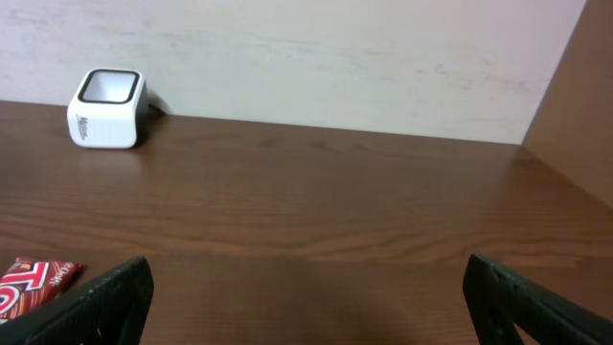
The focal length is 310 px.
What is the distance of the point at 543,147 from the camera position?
0.57m

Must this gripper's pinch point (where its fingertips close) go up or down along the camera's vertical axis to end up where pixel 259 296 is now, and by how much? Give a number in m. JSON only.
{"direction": "down", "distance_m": 0.072}

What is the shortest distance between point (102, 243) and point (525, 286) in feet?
1.10

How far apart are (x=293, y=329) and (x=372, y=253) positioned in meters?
0.12

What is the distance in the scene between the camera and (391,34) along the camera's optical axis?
20.26 inches

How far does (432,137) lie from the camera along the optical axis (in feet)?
1.99

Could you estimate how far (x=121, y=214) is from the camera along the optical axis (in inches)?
13.13

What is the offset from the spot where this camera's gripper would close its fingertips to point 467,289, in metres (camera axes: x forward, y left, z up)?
(0.000, -0.051, -0.002)

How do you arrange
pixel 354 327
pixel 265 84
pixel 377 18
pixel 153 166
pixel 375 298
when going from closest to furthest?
pixel 354 327 < pixel 375 298 < pixel 153 166 < pixel 377 18 < pixel 265 84

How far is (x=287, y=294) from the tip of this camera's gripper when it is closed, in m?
0.19

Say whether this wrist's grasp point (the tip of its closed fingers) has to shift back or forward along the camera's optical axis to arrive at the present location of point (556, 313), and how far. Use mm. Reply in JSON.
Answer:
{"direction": "back", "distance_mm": 32}

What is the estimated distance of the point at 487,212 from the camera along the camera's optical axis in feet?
1.33

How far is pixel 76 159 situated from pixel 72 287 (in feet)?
0.74

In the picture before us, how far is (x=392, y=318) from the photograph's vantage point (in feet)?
0.85

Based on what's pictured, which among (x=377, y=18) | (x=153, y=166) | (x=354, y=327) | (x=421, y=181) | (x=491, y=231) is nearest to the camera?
(x=354, y=327)

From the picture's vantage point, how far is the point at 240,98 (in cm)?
55.9

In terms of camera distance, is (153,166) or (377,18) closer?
(153,166)

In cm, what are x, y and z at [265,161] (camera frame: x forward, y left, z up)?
(45.9, 5.6, 1.4)

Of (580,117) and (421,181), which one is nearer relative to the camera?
(421,181)

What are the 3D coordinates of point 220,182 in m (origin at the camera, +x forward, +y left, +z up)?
(0.402, 0.107, -0.015)

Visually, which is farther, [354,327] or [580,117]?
[580,117]

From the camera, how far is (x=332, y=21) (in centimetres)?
50.1

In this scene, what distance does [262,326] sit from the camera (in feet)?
0.79

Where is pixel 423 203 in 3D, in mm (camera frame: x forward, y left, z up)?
(409, -158, -43)

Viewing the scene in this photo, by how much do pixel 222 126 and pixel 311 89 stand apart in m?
0.17

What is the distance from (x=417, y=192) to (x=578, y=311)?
0.39m

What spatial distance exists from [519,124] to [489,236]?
353 mm
